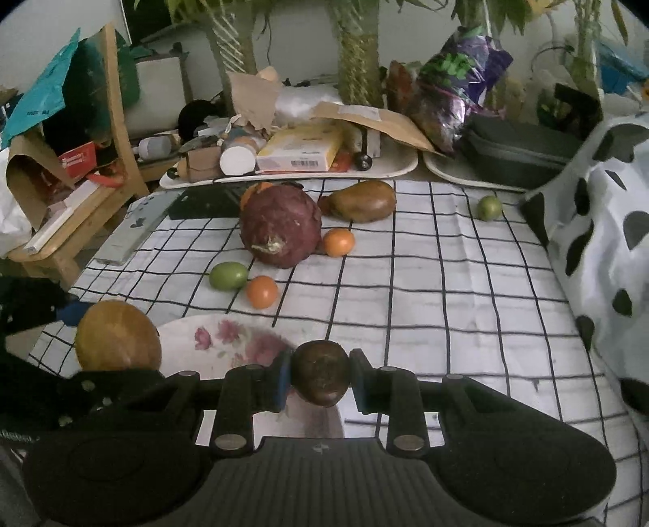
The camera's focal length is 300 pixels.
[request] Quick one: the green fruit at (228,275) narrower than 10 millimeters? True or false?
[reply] false
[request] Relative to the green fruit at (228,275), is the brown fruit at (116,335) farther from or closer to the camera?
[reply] closer
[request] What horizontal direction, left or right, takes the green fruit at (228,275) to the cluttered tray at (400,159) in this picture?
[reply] right
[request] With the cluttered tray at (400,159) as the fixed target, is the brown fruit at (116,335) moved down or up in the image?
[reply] up
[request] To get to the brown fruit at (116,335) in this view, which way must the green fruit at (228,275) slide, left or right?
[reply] left
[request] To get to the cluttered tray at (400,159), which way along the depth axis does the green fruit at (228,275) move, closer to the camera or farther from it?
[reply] farther
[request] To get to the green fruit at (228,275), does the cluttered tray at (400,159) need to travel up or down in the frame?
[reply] down
